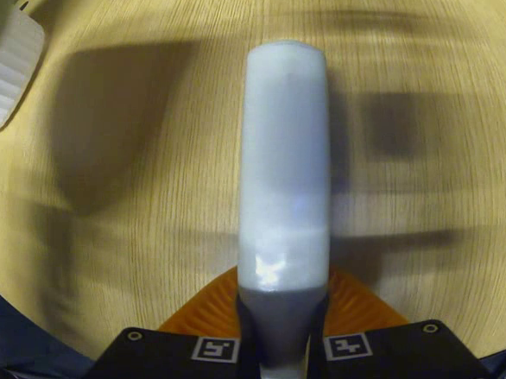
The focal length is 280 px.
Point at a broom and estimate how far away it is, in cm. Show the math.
Pixel: (282, 178)
Endpoints: (240, 246), (330, 248)
Size in pixels = sqrt((330 - 240)**2 + (248 - 246)**2) = 90 px
True size ~ 3.5 cm
Depth = focal length * true size / size in pixels = 280 * 3.5 / 90 = 10.9 cm
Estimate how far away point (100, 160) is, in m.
0.187
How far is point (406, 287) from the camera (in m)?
0.135
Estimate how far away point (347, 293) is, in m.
0.104
